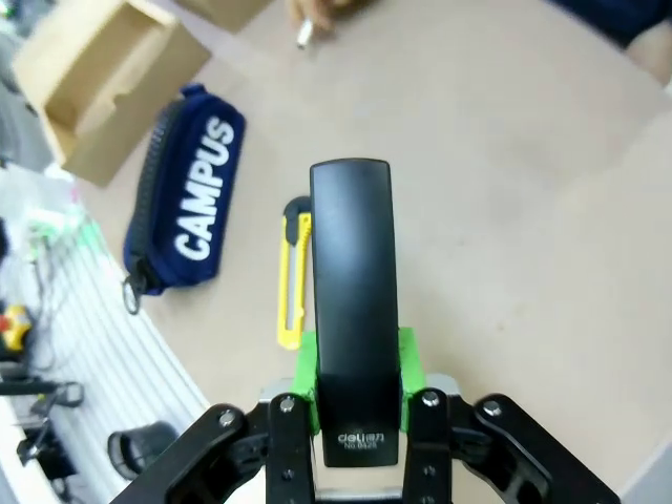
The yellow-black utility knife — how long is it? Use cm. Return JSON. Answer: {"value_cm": 14.6}
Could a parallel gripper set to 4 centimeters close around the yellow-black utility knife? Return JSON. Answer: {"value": true}
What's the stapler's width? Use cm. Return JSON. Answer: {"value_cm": 2.6}
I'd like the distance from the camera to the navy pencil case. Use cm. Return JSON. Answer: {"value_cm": 36.9}
